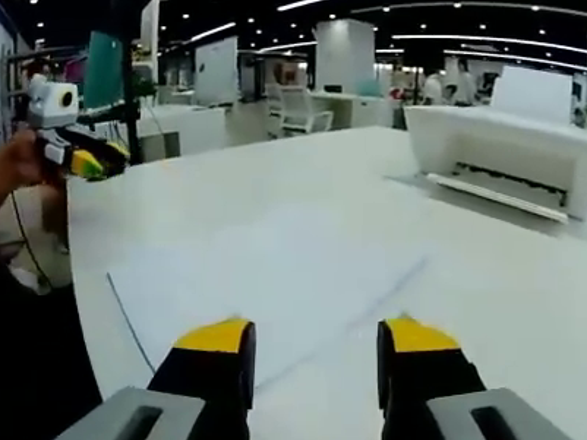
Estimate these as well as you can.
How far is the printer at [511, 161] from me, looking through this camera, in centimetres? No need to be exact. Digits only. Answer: 46
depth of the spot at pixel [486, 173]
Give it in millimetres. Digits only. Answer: 533
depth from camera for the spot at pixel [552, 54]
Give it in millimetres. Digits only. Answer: 3593
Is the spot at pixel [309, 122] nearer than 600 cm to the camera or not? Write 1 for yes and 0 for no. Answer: 1
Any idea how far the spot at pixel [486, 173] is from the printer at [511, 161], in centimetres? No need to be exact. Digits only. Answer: 7
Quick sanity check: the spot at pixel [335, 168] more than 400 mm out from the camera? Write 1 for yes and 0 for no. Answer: 1
